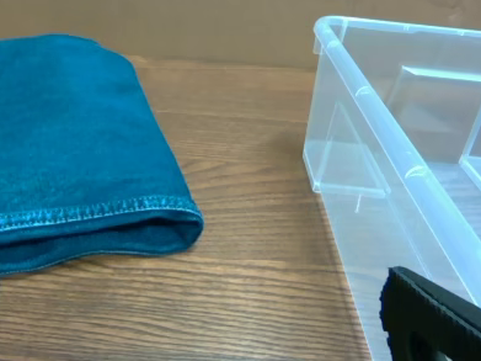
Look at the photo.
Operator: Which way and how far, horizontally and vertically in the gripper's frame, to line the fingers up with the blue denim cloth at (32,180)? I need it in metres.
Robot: Left by 0.107 m, then down by 0.073 m.
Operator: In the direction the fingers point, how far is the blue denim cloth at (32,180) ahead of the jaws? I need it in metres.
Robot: Approximately 0.164 m.
